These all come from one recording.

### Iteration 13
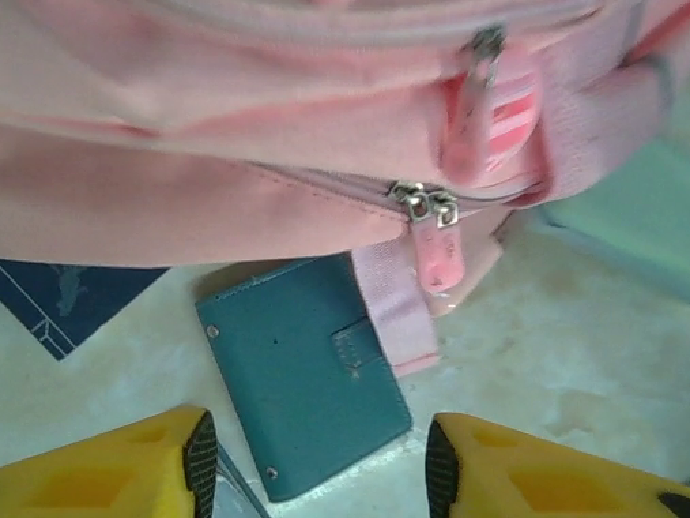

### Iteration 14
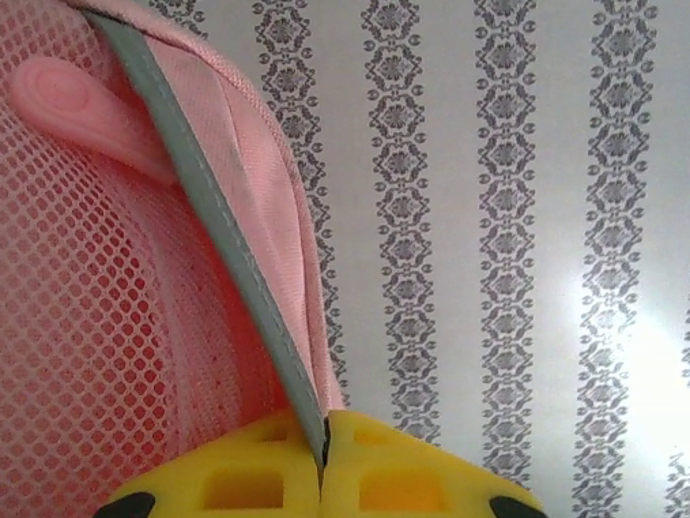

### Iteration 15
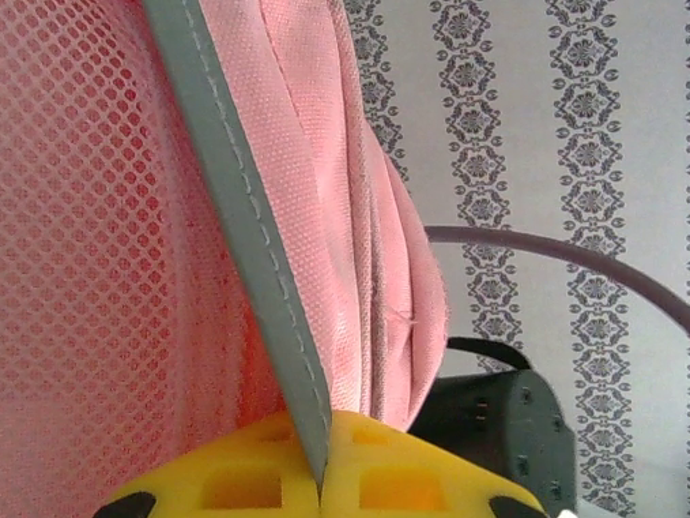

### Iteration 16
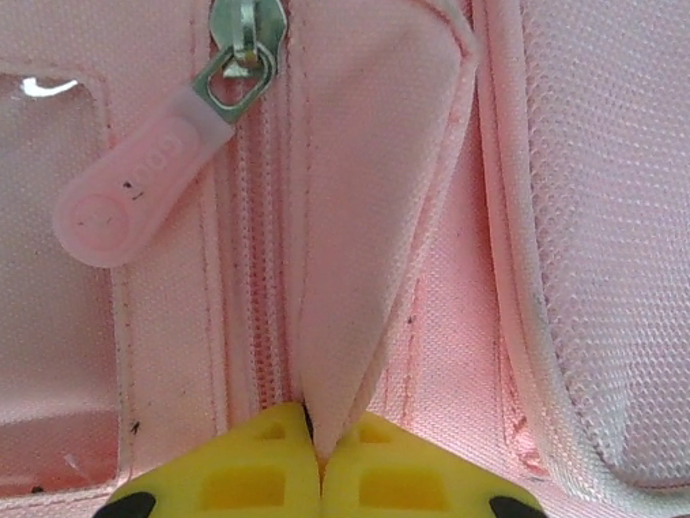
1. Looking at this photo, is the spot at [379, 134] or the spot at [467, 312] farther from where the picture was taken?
the spot at [467, 312]
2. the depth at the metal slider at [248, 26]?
0.08 metres
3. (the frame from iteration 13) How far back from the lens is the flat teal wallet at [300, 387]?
0.26 metres
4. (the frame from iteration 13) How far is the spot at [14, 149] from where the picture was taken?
0.15 metres
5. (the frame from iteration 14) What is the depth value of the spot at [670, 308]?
0.74 metres
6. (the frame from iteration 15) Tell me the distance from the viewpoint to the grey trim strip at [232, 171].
0.08 metres
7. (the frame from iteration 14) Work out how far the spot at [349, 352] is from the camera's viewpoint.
0.81 metres
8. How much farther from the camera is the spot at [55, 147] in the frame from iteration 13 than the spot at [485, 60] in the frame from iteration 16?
0.06 metres
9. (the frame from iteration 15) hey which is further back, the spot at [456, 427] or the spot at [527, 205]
the spot at [527, 205]
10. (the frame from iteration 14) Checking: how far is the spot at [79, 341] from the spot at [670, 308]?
0.81 metres
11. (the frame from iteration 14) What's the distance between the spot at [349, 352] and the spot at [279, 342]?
0.74 metres
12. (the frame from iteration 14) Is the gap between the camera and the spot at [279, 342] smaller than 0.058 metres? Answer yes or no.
no
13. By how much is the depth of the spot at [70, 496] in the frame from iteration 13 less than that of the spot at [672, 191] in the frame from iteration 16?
0.03 metres
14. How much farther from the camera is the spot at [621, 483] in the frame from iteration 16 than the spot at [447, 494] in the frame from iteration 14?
0.03 metres
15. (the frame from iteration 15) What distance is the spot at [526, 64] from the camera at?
0.65 metres
